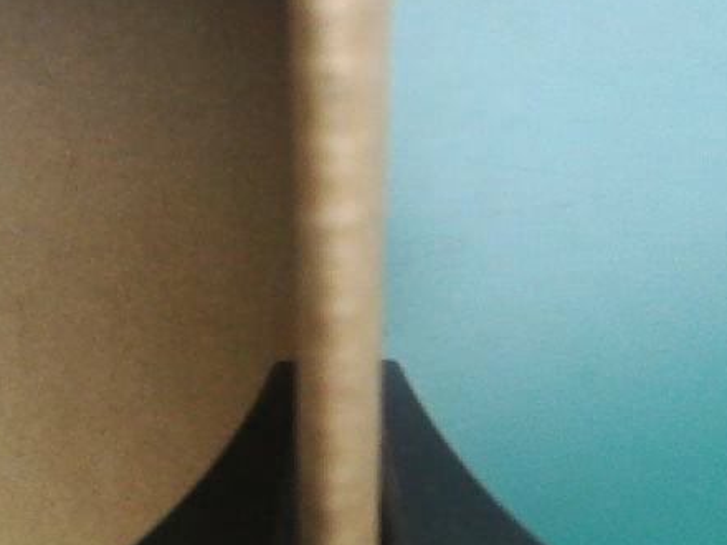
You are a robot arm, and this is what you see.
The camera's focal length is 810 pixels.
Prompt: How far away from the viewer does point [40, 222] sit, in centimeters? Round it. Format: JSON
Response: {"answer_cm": 15}

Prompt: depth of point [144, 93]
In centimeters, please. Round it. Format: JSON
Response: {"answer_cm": 14}

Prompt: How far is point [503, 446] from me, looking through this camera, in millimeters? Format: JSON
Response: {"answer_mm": 254}

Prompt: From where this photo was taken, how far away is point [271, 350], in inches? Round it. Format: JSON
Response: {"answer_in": 6}

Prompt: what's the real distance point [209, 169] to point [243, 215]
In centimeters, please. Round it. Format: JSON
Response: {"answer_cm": 1}

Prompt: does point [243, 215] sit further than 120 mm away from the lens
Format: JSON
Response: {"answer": true}

